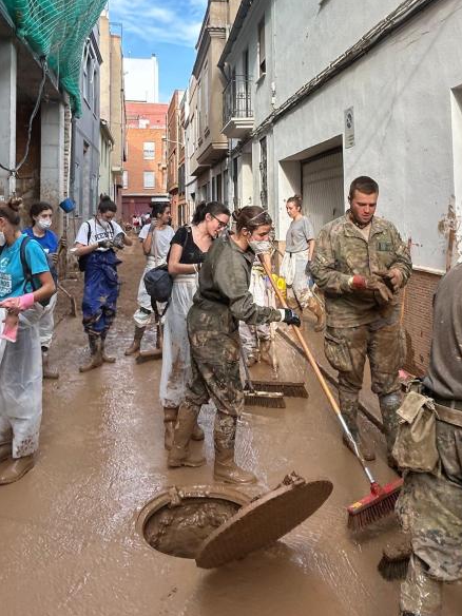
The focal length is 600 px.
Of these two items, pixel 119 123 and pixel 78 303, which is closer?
pixel 78 303

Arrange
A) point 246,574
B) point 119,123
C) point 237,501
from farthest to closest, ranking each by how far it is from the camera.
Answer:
point 119,123
point 237,501
point 246,574

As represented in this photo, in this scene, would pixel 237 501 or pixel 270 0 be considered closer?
pixel 237 501

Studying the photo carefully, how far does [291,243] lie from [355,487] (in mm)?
4863

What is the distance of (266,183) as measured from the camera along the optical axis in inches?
529

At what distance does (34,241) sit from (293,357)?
417 cm

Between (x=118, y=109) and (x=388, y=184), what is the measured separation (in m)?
30.4

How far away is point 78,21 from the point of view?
8529 mm

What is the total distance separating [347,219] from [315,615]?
2381 millimetres

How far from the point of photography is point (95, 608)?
9.50 ft

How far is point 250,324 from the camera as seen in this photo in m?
3.74

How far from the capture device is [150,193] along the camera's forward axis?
56923 millimetres

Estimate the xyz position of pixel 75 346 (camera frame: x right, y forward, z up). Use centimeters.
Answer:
(-199, 785, -42)

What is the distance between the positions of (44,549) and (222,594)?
974mm

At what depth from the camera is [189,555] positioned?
3.56 metres

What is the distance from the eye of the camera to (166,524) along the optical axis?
3.74 meters

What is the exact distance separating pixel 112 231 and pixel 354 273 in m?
3.54

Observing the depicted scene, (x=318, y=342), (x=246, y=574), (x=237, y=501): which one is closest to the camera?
(x=246, y=574)

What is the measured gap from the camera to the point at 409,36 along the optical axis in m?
5.59

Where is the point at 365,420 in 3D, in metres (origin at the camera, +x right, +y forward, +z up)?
(1.07, 5.07, -0.83)

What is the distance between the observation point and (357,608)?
9.49 feet

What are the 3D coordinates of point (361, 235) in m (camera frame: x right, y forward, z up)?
(0.90, 4.12, 0.53)

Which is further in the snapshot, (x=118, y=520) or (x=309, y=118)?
(x=309, y=118)
